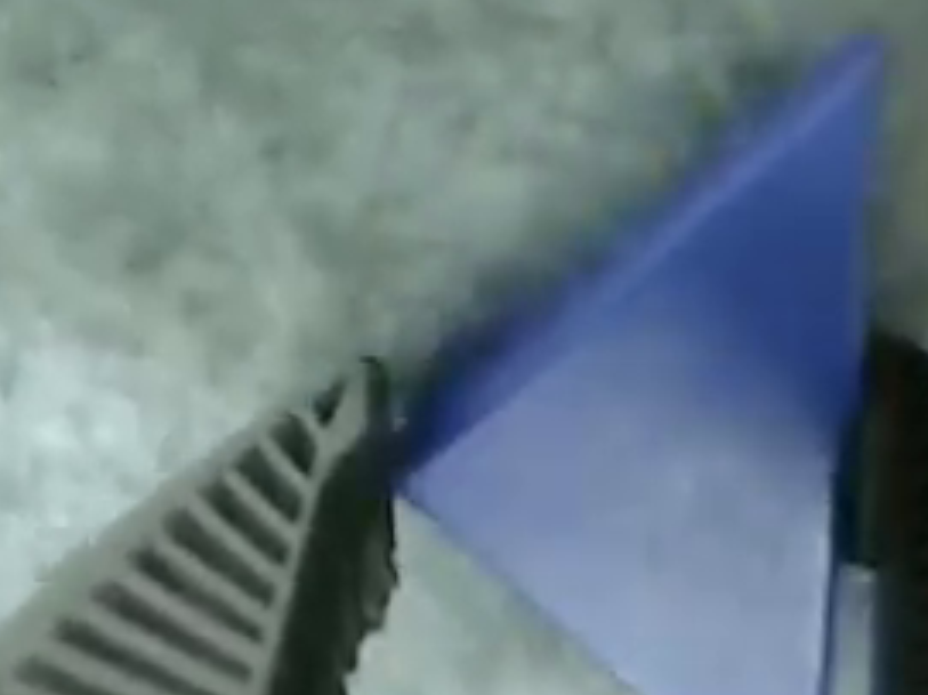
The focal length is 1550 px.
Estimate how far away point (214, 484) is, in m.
0.100
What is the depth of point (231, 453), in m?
0.102
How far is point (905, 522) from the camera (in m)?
0.101
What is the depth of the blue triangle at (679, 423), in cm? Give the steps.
Physical size ≈ 2.9 cm
Edges: (430, 400), (846, 440)
Apparent size = √((846 − 430)² + (440 − 400)²) = 418 px
Distance from the camera = focal length × physical size / apparent size = 1550 × 2.9 / 418 = 10.8 cm
